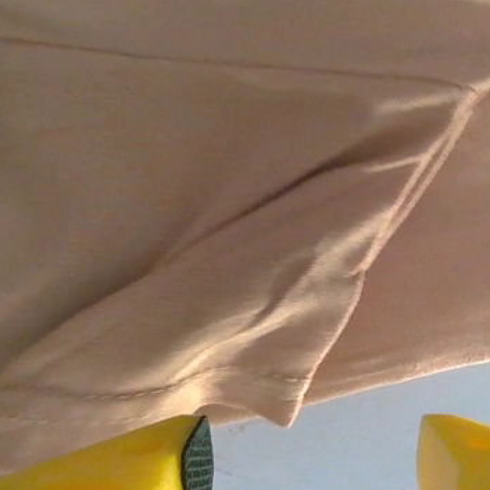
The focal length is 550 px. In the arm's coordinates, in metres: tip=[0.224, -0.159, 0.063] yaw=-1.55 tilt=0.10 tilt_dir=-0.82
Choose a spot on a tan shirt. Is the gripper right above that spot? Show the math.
Tan shirt: at (208, 157)
Spot straight below the gripper: (300, 327)
Error right in the picture ≈ -0.018 m
Error up in the picture ≈ 0.040 m
Picture right, in the arm's axes = (cos(yaw), sin(yaw)) = (cos(-1.55), sin(-1.55)) = (0.021, -1.000)
Picture up, in the arm's axes = (-sin(yaw), cos(yaw)) = (1.000, 0.021)
Move = error right × picture right + error up × picture up = -0.018 × (0.021, -1.000) + 0.040 × (1.000, 0.021) = (0.040, 0.019) m
Target = tip + move = (0.224, -0.159) + (0.040, 0.019) = (0.264, -0.140) m
Length of the move = √(0.040² + 0.019²) = 0.044 m
Lined up (within 0.02 m)? 0.044 ≥ 0.02, so no
